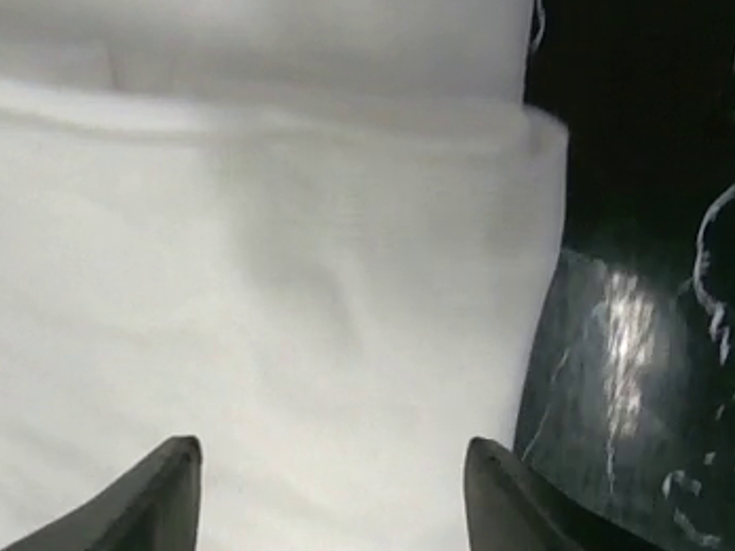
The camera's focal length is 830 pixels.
If you measured straight from the point at 706,169 to the point at 265,317 with a ruler, what would you get in centimetres? A rough figure will do.
10 centimetres.

If you measured straight from the point at 248,163 to the point at 630,410 with a ruler, what would you get in centimetres? A rough figure will do.
11 centimetres.

If you measured straight from the point at 216,51 to the point at 36,273 with a ruler, what would you get in centimetres? A rough figure will do.
8 centimetres.

